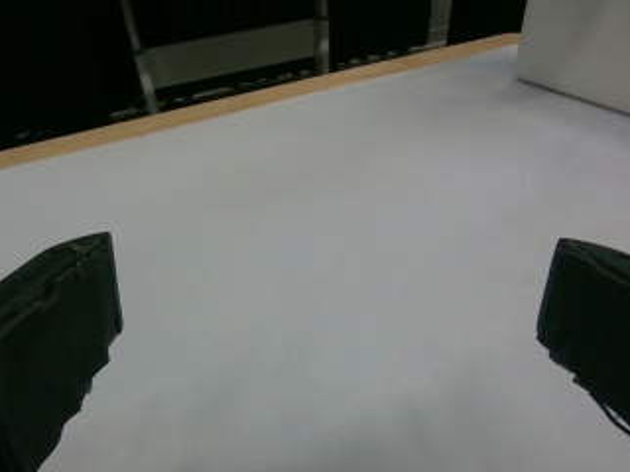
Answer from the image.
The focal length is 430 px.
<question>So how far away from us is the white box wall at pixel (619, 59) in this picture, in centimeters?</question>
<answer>That's 36.6 centimeters.</answer>
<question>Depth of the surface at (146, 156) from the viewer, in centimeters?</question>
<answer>The depth is 35.2 centimeters.</answer>
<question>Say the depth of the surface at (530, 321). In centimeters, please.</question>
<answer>Somewhere near 20.6 centimeters.</answer>
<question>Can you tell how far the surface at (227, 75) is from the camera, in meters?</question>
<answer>Its depth is about 1.759 meters.</answer>
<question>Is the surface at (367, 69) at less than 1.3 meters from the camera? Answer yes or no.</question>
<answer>Yes</answer>
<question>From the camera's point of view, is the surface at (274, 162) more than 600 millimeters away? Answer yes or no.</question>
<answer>No</answer>
